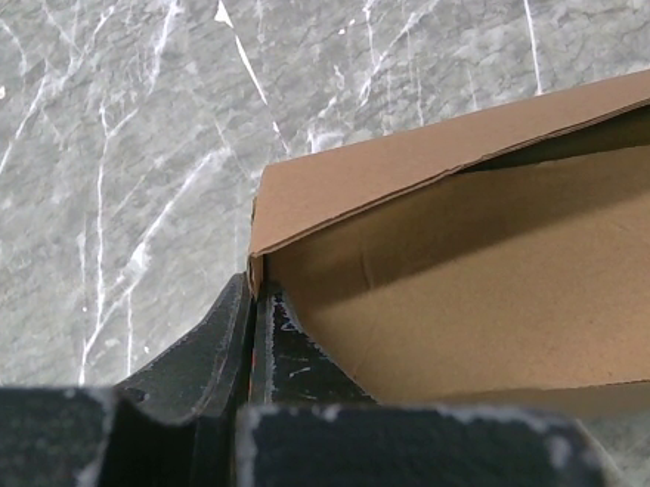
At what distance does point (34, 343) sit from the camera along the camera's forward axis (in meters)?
0.353

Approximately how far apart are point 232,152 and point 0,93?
19.3cm

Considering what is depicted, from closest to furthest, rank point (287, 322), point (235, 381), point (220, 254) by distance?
point (235, 381) < point (287, 322) < point (220, 254)

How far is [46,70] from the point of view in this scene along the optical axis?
41.7cm

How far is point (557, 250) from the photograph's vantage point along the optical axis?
0.156 metres

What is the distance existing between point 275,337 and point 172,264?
274 millimetres

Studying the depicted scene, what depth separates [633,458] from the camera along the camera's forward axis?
1.003 ft

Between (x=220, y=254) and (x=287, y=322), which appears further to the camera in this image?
(x=220, y=254)

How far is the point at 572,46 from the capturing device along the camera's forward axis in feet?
1.247

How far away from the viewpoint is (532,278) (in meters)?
0.154

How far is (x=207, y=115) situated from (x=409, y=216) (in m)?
0.264

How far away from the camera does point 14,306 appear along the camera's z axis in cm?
36.2

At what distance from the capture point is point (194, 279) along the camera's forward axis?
0.356 metres

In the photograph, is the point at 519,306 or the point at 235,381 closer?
the point at 235,381

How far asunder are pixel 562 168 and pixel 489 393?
6.5 cm

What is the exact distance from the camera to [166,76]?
1.326ft

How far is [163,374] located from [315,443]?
5.7 centimetres

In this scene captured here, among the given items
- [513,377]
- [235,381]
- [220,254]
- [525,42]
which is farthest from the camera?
[525,42]

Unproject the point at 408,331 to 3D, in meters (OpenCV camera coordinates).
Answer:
(0.021, 0.023, 0.152)

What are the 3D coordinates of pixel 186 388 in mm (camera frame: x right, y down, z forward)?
(-19, 20, 78)

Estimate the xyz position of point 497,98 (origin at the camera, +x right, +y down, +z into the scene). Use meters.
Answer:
(0.109, -0.093, 0.374)

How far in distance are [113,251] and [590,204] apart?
0.294 m

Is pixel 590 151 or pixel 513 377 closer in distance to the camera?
pixel 513 377
